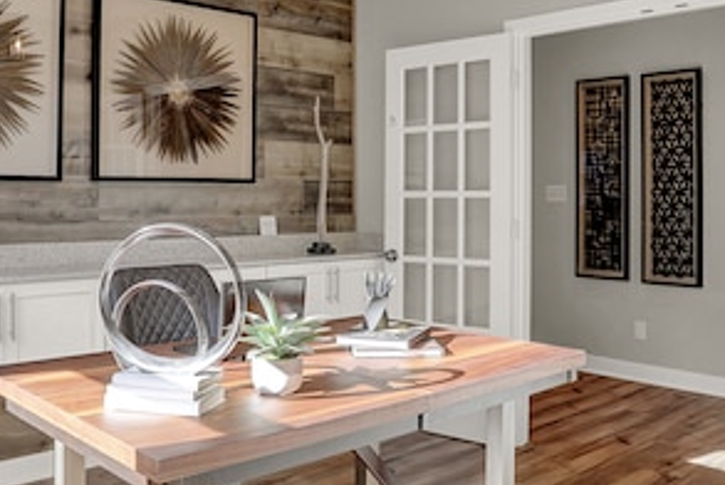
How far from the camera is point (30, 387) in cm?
210

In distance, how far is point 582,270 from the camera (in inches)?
232

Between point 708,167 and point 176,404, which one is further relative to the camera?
point 708,167

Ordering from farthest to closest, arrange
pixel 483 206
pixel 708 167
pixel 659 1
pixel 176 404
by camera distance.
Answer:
pixel 708 167, pixel 483 206, pixel 659 1, pixel 176 404

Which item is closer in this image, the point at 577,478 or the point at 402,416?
the point at 402,416

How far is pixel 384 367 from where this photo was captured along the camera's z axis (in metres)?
2.37

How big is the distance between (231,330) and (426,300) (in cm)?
282

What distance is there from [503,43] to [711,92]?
5.98 ft

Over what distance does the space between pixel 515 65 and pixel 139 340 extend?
92.2 inches

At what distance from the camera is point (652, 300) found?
18.3 ft

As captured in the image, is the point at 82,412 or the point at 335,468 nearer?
the point at 82,412

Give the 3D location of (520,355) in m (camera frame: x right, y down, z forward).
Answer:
(0.47, 0.33, 2.53)

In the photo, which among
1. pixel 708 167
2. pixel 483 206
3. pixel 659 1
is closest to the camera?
pixel 659 1

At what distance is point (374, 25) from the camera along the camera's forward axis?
4.96 m

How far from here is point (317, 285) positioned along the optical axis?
4.43m

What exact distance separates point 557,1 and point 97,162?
2.36 metres

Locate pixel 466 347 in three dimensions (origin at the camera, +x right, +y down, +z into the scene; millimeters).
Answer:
(324, 325, 2641)

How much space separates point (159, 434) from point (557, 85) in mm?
4846

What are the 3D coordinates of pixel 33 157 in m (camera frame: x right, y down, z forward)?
(-1.49, -0.39, 3.75)

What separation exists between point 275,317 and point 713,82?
4.08m

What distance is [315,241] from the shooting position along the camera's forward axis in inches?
191

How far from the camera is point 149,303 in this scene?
3005 mm

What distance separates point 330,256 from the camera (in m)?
4.61
